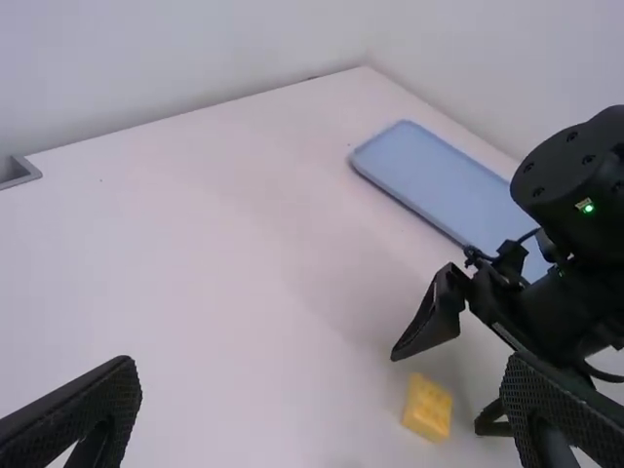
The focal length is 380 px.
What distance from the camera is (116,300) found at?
11.13 inches

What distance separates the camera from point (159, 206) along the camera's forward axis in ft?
1.189

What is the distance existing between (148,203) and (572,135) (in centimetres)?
34.0

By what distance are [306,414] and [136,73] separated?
386mm

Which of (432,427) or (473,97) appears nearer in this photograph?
(432,427)

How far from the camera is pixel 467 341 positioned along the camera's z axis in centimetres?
39.6

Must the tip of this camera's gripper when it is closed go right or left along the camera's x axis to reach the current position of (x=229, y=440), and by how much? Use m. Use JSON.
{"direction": "left", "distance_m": 0.060}

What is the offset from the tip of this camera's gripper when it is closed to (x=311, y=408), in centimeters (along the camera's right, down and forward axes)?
(-0.7, 9.3, 18.9)

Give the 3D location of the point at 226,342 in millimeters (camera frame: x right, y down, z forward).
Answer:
(-72, 81, 294)

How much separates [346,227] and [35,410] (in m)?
0.394

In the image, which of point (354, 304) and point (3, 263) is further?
point (354, 304)

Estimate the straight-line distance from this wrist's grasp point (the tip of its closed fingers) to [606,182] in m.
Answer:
0.178

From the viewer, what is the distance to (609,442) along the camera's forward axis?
0.202 feet

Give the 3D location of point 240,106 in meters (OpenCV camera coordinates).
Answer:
(-0.115, -0.188, 0.546)

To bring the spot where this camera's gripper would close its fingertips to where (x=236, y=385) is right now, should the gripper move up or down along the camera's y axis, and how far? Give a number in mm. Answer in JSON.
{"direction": "down", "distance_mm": 73}

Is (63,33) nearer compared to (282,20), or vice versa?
(63,33)

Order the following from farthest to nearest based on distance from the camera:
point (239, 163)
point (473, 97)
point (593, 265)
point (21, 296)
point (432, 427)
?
point (473, 97) > point (239, 163) > point (432, 427) > point (21, 296) > point (593, 265)

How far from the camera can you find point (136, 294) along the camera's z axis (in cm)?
29.3

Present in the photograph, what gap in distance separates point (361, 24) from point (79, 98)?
0.594 metres

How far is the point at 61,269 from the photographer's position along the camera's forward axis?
0.283m

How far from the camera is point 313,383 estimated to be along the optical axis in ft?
0.978

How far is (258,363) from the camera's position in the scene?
11.52 inches

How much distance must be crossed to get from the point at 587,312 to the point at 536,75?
0.639m

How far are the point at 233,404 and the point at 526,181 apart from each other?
239 millimetres

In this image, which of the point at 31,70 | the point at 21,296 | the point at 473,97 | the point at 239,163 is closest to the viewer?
the point at 21,296

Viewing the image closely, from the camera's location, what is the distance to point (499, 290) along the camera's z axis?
277 mm

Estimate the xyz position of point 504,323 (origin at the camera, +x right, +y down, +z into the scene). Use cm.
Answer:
(11.9, 5.5, 24.5)
